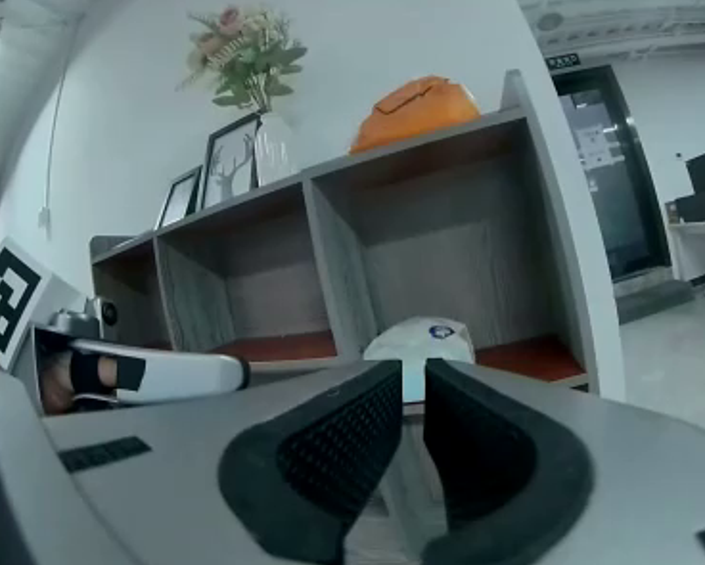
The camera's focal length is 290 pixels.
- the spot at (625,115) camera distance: 189.8 cm
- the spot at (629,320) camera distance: 201.1 cm
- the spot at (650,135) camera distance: 176.6 cm
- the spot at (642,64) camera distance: 158.0 cm
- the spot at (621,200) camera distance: 214.1 cm
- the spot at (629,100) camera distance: 179.3 cm
